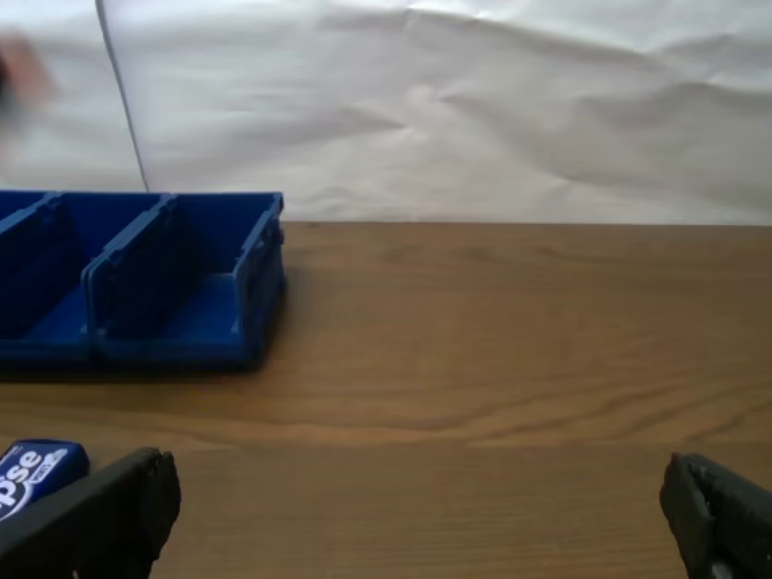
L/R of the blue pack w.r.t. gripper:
left
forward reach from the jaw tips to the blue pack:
12 centimeters
